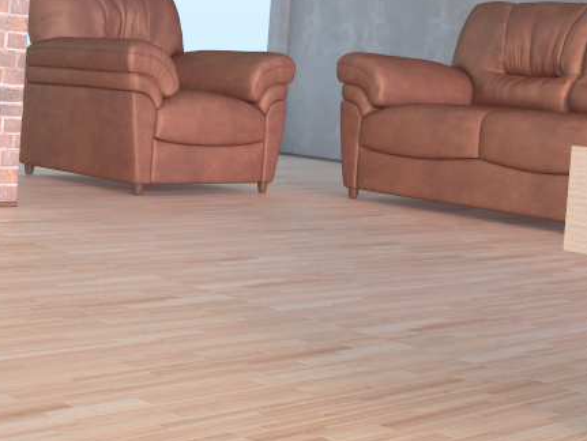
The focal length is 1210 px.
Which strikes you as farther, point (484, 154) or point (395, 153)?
point (395, 153)

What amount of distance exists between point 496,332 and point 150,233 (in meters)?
1.44

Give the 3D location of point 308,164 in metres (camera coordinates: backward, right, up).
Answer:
(-7.43, 0.09, 0.35)

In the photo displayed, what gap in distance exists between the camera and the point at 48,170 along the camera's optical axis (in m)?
5.62

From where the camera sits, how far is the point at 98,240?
3.53 m

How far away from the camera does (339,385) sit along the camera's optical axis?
81.6 inches

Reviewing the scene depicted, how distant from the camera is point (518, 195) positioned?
187 inches

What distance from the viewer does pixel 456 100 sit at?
5.59 m

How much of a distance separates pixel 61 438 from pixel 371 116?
373cm

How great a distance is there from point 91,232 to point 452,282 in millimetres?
1128

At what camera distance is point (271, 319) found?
2585 millimetres

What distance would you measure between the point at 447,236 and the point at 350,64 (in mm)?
1310

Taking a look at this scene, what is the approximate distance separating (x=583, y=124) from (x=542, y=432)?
2.83 metres

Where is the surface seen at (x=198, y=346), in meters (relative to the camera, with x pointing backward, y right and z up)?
(-2.28, -0.18, -0.23)

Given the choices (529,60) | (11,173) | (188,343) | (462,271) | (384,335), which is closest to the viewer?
(188,343)

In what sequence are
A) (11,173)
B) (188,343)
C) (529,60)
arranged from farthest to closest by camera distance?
1. (529,60)
2. (11,173)
3. (188,343)

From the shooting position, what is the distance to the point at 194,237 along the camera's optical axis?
375 cm

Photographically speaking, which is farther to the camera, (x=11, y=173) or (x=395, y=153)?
(x=395, y=153)

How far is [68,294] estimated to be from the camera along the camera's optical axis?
2.67 meters

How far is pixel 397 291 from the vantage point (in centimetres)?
305

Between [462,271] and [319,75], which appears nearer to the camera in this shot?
[462,271]

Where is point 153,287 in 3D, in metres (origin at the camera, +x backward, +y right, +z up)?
(-2.84, -0.33, -0.16)

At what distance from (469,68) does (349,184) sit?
2.91 feet
